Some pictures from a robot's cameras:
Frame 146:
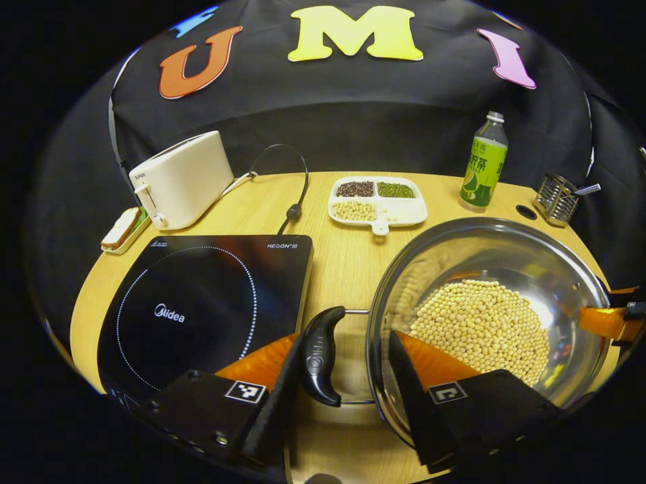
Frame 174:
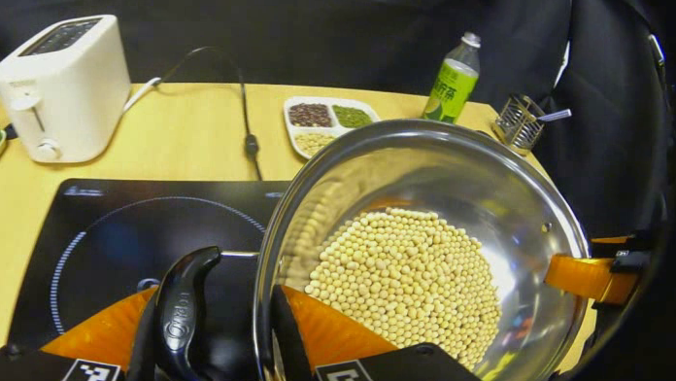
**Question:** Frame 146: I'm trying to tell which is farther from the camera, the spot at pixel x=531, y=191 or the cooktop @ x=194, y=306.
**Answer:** spot at pixel x=531, y=191

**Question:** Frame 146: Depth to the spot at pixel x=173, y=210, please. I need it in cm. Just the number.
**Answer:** 31.9

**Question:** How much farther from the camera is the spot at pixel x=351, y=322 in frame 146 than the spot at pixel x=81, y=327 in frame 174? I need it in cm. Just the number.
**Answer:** 11.9

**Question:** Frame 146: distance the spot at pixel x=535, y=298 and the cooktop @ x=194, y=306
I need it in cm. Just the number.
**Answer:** 35.7

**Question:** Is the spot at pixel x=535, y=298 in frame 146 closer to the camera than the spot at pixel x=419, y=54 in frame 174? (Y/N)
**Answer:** Y.

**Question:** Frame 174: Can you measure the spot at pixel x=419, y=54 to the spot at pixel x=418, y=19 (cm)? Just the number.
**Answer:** 9.2

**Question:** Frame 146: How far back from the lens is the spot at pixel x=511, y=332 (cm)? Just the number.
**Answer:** 13.0

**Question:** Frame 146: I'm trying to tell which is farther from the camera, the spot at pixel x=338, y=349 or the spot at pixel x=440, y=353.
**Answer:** spot at pixel x=338, y=349

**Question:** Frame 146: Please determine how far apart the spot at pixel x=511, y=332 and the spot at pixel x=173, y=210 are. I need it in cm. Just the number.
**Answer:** 51.9

